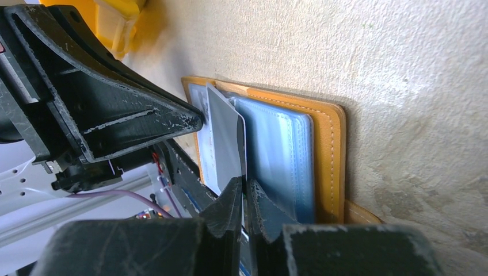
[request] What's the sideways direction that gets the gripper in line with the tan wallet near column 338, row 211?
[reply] right
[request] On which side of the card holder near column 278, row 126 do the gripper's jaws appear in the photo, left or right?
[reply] left
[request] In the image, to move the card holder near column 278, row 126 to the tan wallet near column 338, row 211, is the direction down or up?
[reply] down
